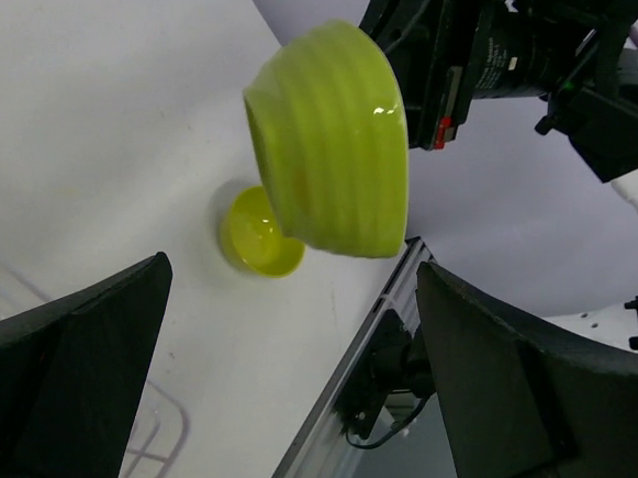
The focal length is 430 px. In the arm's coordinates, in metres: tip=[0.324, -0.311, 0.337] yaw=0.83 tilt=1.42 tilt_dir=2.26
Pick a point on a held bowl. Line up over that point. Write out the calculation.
Held bowl: pixel (333, 159)
Going straight down, the gripper lands at: (47, 365)
Offset right in the image: about 0.003 m
Offset up in the image: about 0.038 m
Image right, in the arm's axes = (cos(yaw), sin(yaw)) = (cos(0.83), sin(0.83)) = (0.675, 0.738)
Image up, in the arm's axes = (-sin(yaw), cos(yaw)) = (-0.738, 0.675)
Move = offset right * image right + offset up * image up = 0.003 * (0.675, 0.738) + 0.038 * (-0.738, 0.675) = (-0.026, 0.028) m
Goal = tip + move = (0.324, -0.311) + (-0.026, 0.028) = (0.298, -0.283) m
Length of the move = sqrt((-0.026)^2 + 0.028^2) = 0.038 m
Lined up already (within 0.02 m)? 0.038 >= 0.02, so no
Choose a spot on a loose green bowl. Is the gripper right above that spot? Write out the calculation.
Loose green bowl: pixel (259, 232)
Going straight down, the gripper lands at: (47, 365)
Offset right in the image: about 0.194 m
Offset up in the image: about 0.185 m
Image right, in the arm's axes = (cos(yaw), sin(yaw)) = (cos(0.83), sin(0.83)) = (0.675, 0.738)
Image up, in the arm's axes = (-sin(yaw), cos(yaw)) = (-0.738, 0.675)
Move = offset right * image right + offset up * image up = 0.194 * (0.675, 0.738) + 0.185 * (-0.738, 0.675) = (-0.006, 0.268) m
Goal = tip + move = (0.324, -0.311) + (-0.006, 0.268) = (0.318, -0.043) m
Length of the move = sqrt((-0.006)^2 + 0.268^2) = 0.268 m
Lined up (within 0.02 m)? 0.268 >= 0.02, so no
